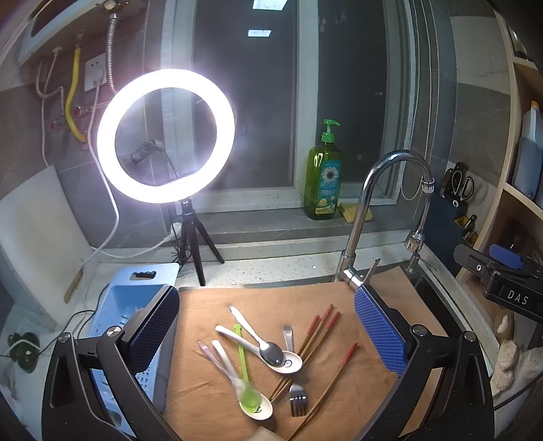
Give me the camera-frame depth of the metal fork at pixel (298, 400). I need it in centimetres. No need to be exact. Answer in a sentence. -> The camera is 23 cm from the metal fork at pixel (298, 400).
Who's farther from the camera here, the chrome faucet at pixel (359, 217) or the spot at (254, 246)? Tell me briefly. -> The spot at (254, 246).
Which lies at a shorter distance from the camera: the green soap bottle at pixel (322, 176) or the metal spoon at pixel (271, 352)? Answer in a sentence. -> It looks like the metal spoon is nearer.
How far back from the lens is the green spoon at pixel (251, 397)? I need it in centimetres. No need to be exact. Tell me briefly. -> 23 cm or so.
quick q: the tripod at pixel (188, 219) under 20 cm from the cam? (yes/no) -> no
